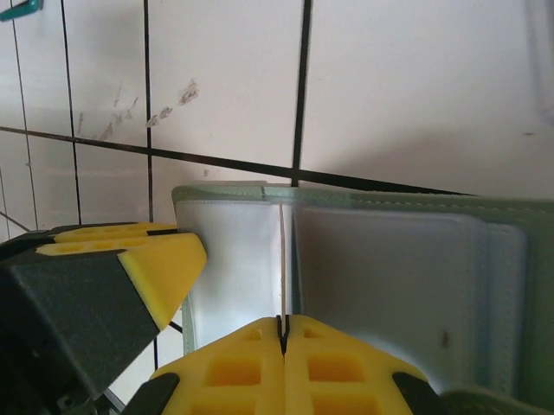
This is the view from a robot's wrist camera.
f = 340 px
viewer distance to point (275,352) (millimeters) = 71
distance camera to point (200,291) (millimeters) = 169
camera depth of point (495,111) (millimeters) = 88
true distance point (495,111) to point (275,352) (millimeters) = 82
